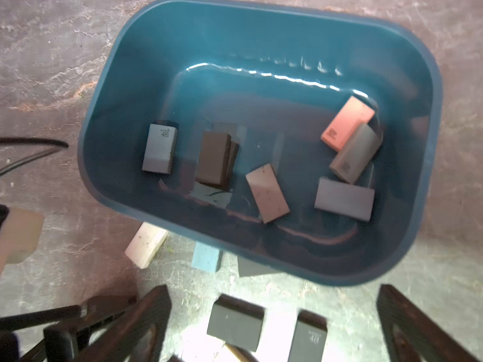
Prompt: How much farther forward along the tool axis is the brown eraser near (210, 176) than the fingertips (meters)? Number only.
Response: 0.110

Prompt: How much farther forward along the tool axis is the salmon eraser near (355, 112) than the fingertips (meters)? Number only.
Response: 0.133

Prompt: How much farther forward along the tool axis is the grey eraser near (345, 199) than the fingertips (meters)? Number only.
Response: 0.092

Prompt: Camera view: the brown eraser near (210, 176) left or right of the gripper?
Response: left

